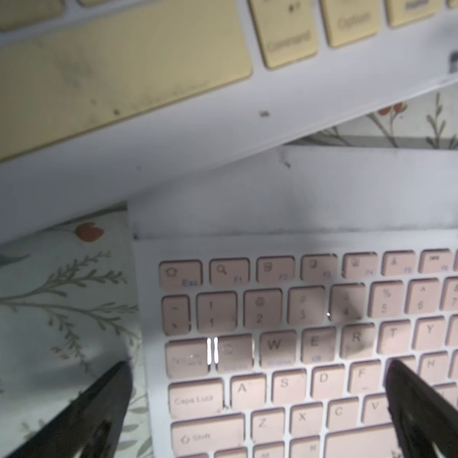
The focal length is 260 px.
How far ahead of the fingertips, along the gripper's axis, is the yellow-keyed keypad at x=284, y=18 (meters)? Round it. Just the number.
0.01

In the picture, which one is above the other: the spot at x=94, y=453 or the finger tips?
the finger tips

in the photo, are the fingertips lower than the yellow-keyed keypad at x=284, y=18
yes

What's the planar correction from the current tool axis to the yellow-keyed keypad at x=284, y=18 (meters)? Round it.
0.01 to the right and 0.10 up

